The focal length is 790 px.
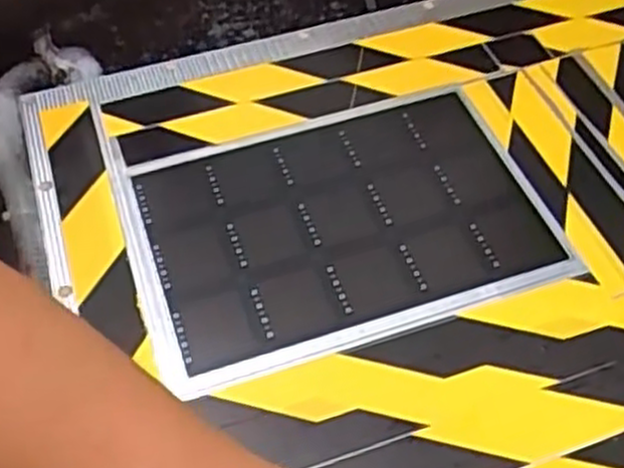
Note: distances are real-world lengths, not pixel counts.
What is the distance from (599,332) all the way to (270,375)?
20.6cm

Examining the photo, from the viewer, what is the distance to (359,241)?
54.0cm

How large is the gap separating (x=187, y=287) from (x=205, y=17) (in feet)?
1.55

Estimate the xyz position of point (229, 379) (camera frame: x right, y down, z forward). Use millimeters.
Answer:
(-50, 87, 478)

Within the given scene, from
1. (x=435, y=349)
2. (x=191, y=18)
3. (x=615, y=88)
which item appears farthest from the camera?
(x=191, y=18)

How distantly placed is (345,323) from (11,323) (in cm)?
26.5

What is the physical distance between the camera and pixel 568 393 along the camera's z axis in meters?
0.47

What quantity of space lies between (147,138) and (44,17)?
0.538 feet

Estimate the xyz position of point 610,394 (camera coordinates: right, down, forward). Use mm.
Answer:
(177, 95, 469)

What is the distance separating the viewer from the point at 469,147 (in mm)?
595

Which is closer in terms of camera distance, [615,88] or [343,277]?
[343,277]

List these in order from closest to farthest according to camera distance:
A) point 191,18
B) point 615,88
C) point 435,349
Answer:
1. point 435,349
2. point 615,88
3. point 191,18

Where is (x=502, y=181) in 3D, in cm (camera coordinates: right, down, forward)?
(13.9, -3.8, 57.6)

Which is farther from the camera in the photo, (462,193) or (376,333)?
(462,193)

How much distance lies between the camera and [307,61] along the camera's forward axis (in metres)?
0.67

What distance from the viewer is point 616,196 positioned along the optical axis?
0.56 m

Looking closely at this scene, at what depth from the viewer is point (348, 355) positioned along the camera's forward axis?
0.49 m

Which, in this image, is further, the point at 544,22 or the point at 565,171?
the point at 544,22

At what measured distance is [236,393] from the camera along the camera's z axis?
18.56 inches

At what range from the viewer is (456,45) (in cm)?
67.4

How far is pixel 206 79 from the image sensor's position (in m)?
0.65

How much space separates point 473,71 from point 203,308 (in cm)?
30.3

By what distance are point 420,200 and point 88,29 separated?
19.01 inches
